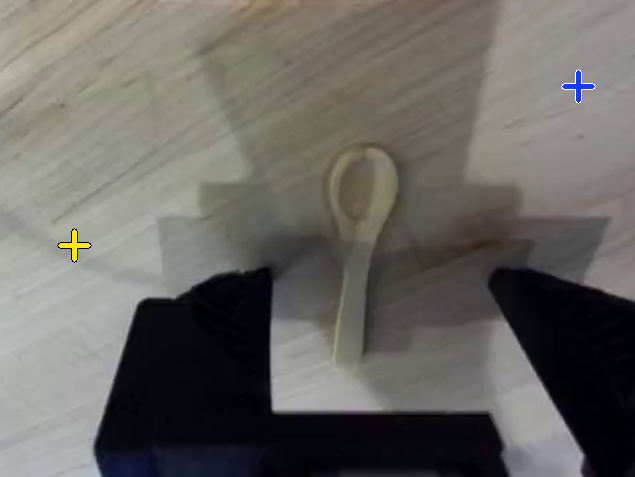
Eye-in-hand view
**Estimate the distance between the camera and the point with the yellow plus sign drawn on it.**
about 18.9 cm

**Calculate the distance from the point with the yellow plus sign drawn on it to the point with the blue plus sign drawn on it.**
about 19.8 cm

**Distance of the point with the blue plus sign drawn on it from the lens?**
about 17.7 cm

